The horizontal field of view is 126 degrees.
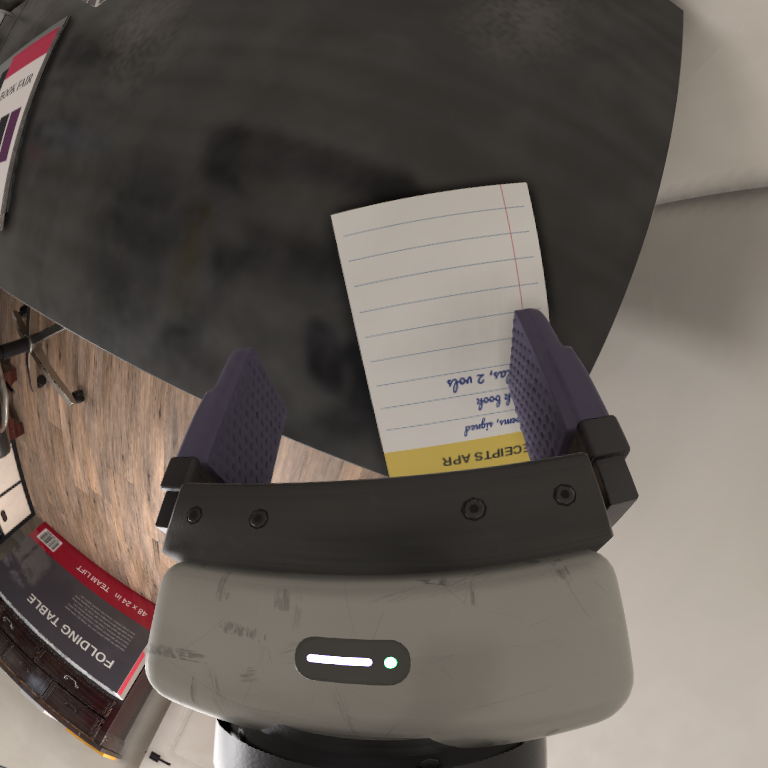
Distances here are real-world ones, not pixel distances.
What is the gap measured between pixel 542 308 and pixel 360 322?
0.085 m

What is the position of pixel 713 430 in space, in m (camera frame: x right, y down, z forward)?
(0.346, 0.049, 0.247)

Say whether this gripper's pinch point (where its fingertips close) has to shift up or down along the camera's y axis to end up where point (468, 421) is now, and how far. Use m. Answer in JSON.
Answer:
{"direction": "down", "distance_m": 0.025}

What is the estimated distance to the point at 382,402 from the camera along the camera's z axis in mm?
168

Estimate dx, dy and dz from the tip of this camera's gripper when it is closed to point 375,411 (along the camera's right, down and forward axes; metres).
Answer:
(-0.005, 0.020, 0.039)

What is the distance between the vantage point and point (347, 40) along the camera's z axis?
0.117m

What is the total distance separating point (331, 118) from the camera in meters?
0.133

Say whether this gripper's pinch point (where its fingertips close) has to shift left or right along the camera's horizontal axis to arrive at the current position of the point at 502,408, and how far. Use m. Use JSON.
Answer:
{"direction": "right", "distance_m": 0.057}

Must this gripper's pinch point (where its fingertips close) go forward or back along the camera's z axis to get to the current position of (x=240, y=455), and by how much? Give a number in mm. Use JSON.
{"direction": "back", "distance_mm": 25}

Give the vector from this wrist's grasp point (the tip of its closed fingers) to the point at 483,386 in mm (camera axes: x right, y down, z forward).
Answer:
(46, 8, 30)

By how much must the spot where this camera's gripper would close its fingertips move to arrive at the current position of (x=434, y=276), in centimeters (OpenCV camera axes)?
(2.1, -4.1, 1.6)

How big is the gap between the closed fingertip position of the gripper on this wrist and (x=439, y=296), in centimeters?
4.4

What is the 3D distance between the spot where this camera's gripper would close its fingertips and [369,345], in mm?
32

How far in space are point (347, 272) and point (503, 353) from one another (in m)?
0.081

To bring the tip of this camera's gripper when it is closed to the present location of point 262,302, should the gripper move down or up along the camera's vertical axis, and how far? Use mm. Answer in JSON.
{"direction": "up", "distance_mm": 34}

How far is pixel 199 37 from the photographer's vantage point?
0.376 ft

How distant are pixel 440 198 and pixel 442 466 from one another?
13.1cm

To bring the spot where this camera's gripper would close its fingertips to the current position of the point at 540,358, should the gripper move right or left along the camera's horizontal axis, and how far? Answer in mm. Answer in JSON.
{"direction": "right", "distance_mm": 44}

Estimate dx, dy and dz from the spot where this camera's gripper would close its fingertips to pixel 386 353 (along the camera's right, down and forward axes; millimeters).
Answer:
(0, -7, 29)

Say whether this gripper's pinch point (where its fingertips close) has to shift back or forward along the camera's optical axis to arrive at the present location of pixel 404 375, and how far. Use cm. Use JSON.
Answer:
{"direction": "forward", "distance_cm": 3.2}
